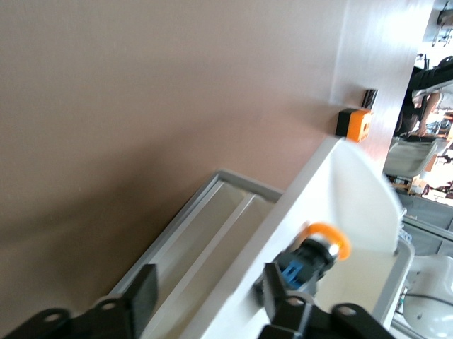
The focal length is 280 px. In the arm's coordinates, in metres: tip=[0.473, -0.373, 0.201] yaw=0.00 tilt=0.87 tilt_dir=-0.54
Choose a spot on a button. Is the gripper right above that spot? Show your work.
Button: pixel (311, 254)
Where the gripper would land: (79, 168)
Gap right in the picture ≈ 0.114 m
Gap up in the picture ≈ -0.059 m
Picture right, in the arm's axes = (cos(yaw), sin(yaw)) = (cos(0.00), sin(0.00)) = (1.000, 0.000)
Picture up, in the arm's axes = (-sin(yaw), cos(yaw)) = (0.000, 1.000)
Move = gap right × picture right + gap up × picture up = 0.114 × (1.000, 0.000) + (-0.059) × (0.000, 1.000) = (0.114, -0.059) m
Target = tip + move = (0.473, -0.373) + (0.114, -0.059) = (0.587, -0.432) m
Length of the move = √(0.114² + (-0.059)²) = 0.128 m
Lined up (within 0.02 m)? 0.128 ≥ 0.02, so no
